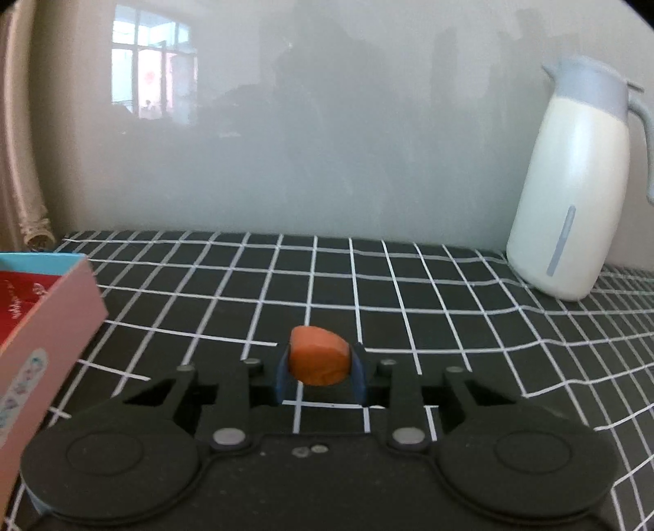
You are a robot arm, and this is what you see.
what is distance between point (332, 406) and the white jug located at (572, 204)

They're about 27.9 centimetres apart.

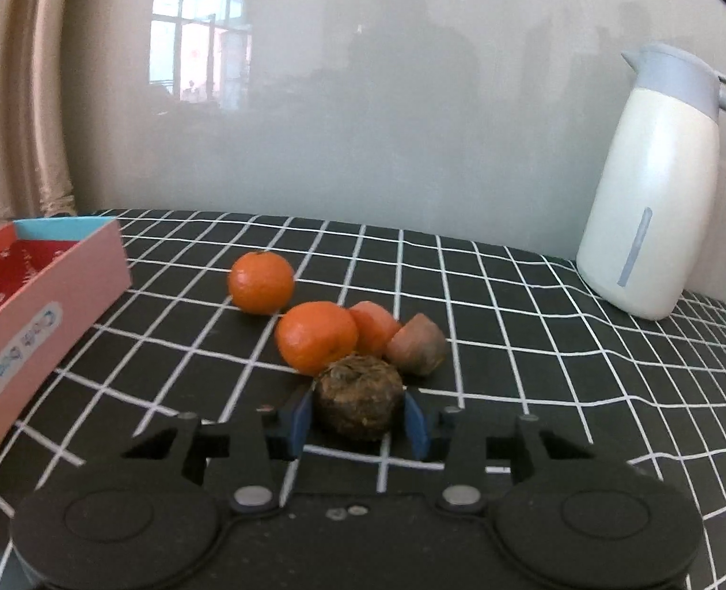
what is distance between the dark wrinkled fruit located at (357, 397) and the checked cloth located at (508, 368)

They're about 11.8 centimetres apart.

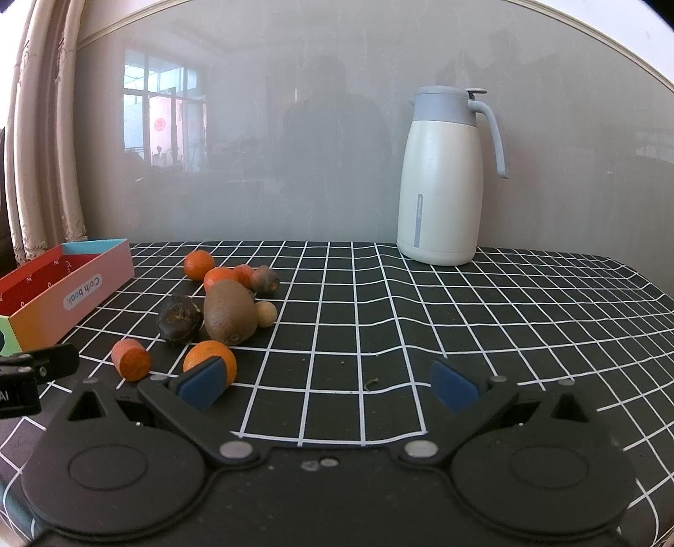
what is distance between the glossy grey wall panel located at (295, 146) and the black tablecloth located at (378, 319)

They're about 34.8 centimetres apart.

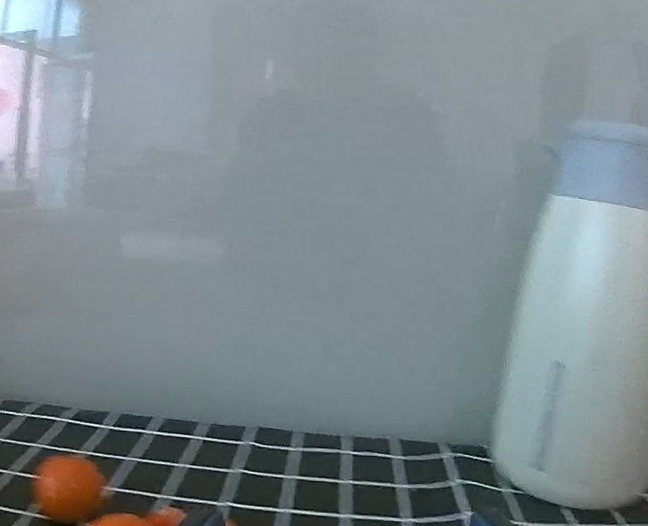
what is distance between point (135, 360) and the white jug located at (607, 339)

They're about 37.2 centimetres apart.

